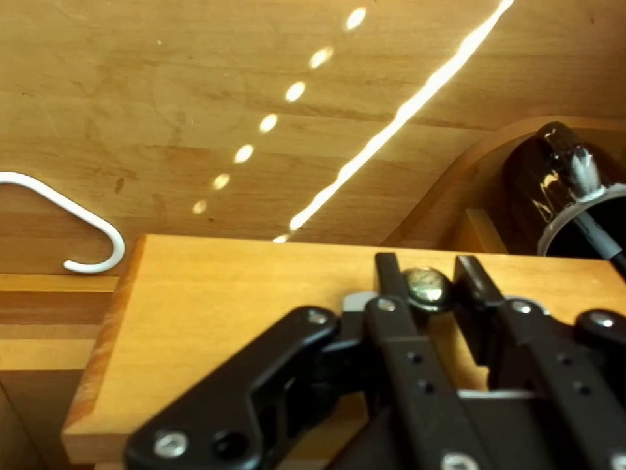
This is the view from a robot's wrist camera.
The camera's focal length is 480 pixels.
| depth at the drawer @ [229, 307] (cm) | 16 |
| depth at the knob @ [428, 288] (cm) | 16 |
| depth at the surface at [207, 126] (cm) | 33 |
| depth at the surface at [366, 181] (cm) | 37 |
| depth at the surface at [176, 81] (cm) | 31 |
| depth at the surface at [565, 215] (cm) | 27 |
